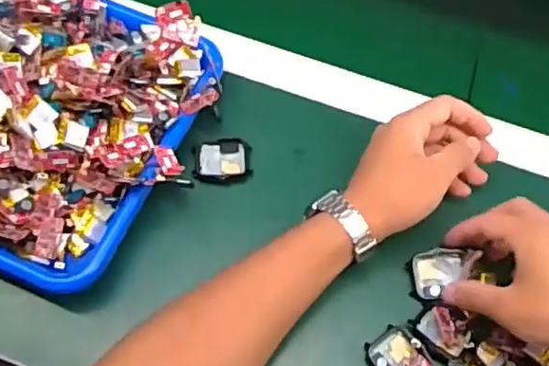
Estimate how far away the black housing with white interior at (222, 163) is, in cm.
51.6
